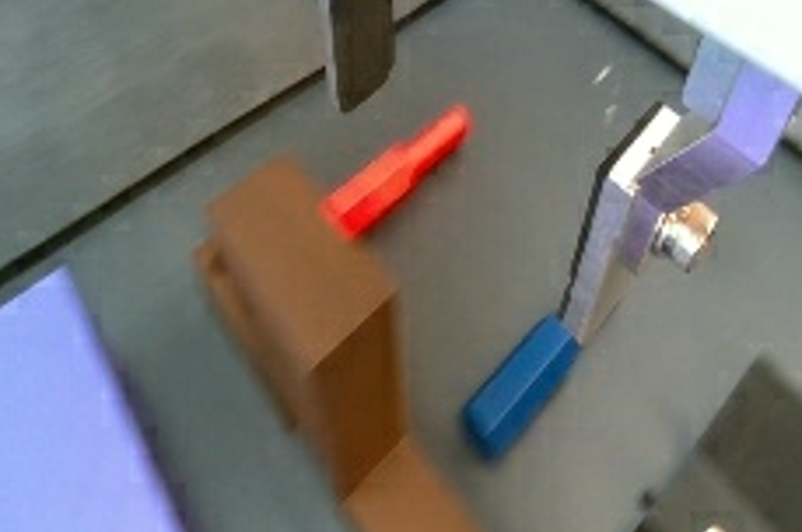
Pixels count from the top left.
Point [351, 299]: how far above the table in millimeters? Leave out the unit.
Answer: 99
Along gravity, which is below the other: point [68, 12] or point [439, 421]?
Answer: point [439, 421]
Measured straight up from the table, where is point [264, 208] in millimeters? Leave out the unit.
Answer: 100
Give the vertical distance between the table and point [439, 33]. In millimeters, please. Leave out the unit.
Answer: 0
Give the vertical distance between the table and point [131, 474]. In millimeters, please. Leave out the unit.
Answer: 54
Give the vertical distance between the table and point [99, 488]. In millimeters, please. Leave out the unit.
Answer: 54
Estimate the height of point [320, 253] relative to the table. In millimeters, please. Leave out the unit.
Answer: 100
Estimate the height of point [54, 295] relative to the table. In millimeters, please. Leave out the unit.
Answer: 54
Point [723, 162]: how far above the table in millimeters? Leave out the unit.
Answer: 157
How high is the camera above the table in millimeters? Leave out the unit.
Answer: 224
